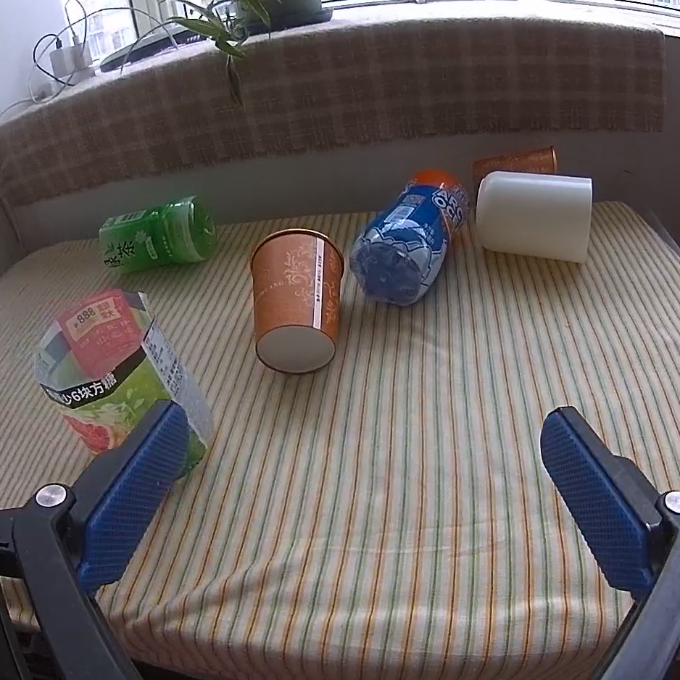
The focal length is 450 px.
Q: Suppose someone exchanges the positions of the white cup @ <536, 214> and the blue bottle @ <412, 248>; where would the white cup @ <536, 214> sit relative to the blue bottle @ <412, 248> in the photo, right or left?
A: left
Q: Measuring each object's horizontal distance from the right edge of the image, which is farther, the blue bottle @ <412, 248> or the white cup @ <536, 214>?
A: the blue bottle
